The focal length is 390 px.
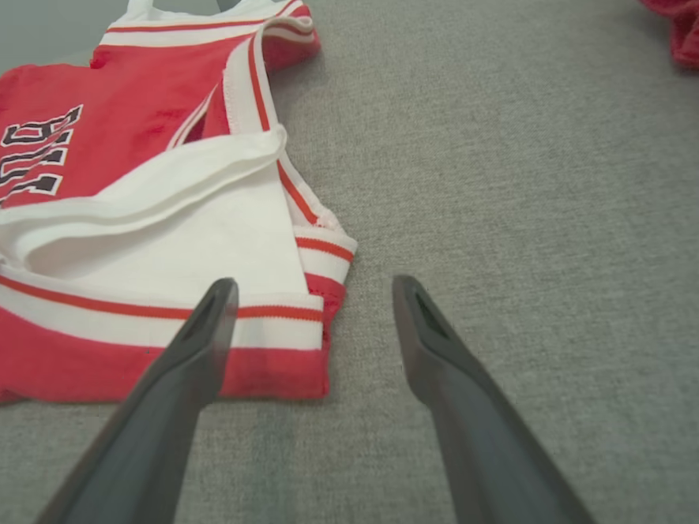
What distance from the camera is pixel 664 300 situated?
4.75 inches

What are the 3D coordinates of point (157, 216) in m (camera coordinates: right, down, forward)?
(-0.071, -0.017, 0.136)

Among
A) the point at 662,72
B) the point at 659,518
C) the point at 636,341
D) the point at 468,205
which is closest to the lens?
the point at 659,518

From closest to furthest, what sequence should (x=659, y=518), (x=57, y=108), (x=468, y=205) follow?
(x=659, y=518) < (x=468, y=205) < (x=57, y=108)

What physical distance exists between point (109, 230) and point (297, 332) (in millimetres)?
81

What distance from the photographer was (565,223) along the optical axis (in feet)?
0.453

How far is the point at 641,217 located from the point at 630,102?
6.2cm

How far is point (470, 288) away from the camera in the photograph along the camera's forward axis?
12.9cm

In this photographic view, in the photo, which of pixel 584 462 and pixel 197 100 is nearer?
pixel 584 462

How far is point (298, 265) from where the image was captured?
124 mm

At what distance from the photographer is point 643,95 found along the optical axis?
16.9cm

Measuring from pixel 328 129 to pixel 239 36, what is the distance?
0.112 meters

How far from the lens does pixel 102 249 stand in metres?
0.134

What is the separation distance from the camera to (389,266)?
0.448 feet

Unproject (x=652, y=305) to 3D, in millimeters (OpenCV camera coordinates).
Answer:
(86, 12, 120)

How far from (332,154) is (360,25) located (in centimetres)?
13.1

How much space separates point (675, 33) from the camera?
180 mm

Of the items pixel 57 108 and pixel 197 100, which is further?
pixel 57 108

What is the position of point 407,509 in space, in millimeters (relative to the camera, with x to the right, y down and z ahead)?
(14, 63, 101)

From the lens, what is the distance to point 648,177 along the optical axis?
0.145 m

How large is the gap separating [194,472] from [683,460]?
12.6cm

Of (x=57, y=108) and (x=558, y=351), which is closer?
(x=558, y=351)

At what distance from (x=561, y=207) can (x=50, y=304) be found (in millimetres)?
181
